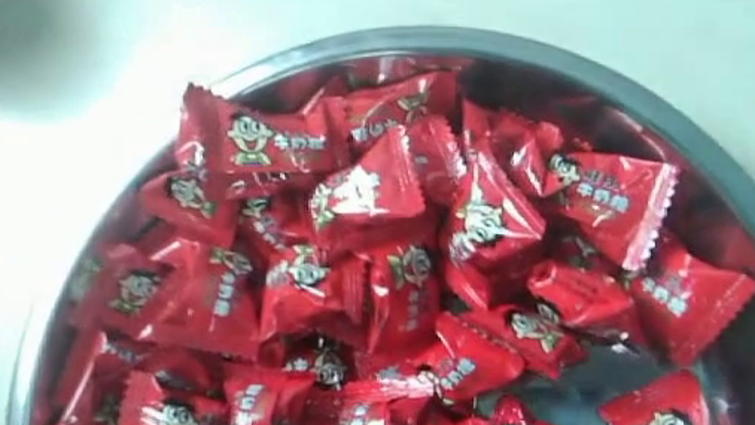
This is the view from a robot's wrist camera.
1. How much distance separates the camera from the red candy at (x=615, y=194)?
8.0 inches
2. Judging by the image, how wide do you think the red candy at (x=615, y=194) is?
1.1 inches
